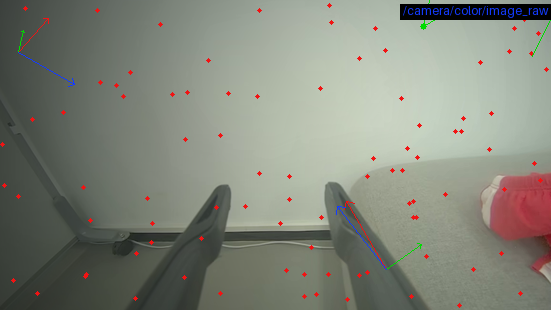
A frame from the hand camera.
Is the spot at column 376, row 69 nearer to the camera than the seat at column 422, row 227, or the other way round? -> seat at column 422, row 227
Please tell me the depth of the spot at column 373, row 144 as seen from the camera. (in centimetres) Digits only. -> 61.7
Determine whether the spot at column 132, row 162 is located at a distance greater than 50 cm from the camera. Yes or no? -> yes
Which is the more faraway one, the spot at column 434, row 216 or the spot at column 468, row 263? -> spot at column 434, row 216
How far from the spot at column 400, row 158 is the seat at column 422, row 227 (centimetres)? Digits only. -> 36.3
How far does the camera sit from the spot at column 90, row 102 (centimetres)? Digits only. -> 65.6
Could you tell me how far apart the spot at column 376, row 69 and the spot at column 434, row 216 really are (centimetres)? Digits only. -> 35.7
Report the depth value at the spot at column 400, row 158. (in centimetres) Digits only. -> 62.3
